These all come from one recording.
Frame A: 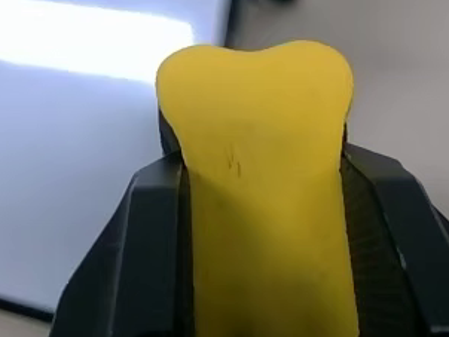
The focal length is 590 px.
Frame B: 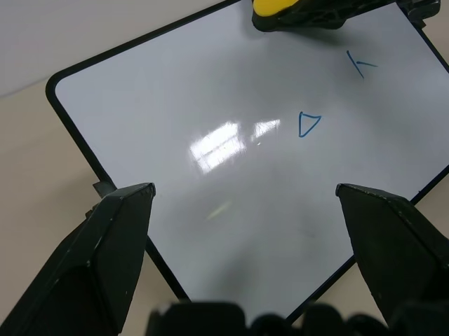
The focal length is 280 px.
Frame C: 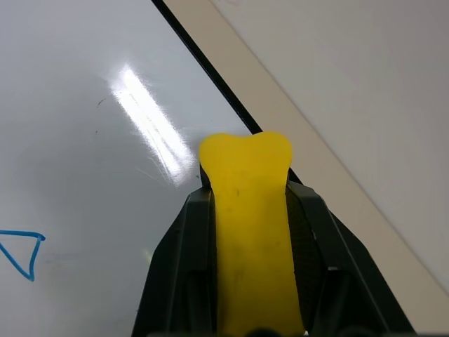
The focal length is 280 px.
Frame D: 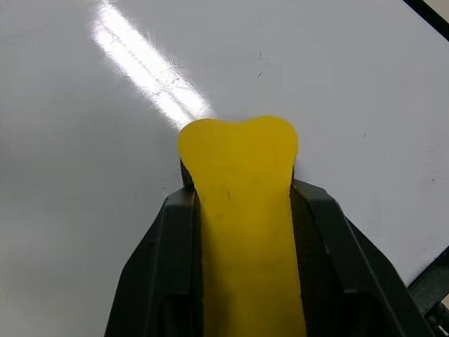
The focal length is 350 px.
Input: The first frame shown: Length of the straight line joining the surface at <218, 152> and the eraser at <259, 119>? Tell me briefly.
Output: Just about 9 mm.
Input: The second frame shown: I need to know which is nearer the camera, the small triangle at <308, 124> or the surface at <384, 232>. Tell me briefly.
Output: The surface at <384, 232>, by the look of it.
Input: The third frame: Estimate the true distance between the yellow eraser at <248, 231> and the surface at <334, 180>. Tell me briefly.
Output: 48 mm
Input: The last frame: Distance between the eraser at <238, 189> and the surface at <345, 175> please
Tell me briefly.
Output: Around 39 mm.
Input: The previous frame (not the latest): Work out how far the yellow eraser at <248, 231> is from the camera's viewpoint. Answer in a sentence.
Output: The camera is 84 mm from the yellow eraser at <248, 231>.
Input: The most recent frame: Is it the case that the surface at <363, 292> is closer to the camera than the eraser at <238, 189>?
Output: Yes
